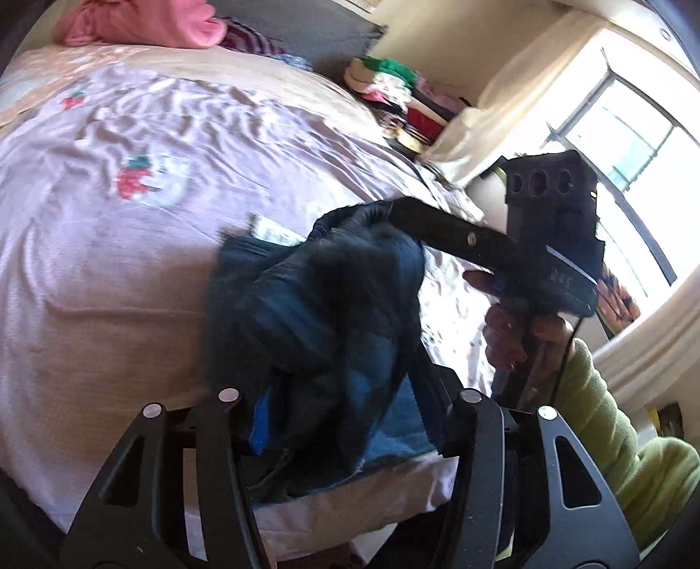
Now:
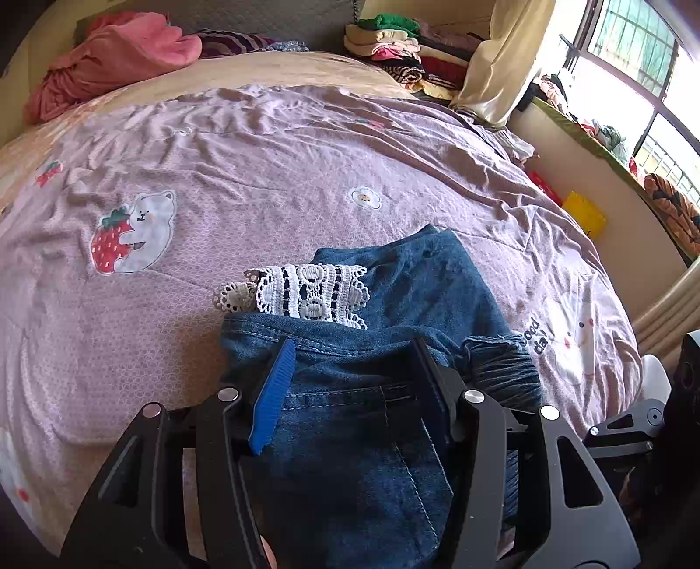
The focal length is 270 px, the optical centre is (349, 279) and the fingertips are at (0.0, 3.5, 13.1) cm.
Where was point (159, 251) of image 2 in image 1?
[171, 199]
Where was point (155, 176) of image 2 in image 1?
[175, 144]
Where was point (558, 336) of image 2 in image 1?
[446, 342]
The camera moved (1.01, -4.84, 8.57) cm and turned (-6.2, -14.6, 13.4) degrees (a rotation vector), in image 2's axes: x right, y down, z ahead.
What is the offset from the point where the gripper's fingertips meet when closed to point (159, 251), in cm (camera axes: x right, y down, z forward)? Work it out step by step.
Match in image 1: (171, 199)
Lens distortion: too large to triangulate
Depth ≈ 16.8 cm
Right of the camera ≈ -14.5 cm
Down from the camera ≈ -2.1 cm
Offset = (right, down, depth) - fingertips = (-14.5, -2.1, 16.8) - (0.0, 3.5, 13.1) = (-14.5, -5.6, 3.7) cm
Would closing now pinch that exact spot? no
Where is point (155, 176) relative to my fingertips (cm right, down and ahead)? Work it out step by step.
Match in image 1: (175, 144)
Lens distortion: too large to triangulate
Depth ≈ 20.5 cm
Right of the camera ≈ -19.5 cm
Down from the camera ≈ -10.3 cm
Offset = (right, down, depth) - fingertips = (-19.5, -10.3, 20.5) - (0.0, 3.5, 13.1) = (-19.5, -13.8, 7.4) cm
Would closing now pinch that exact spot? no
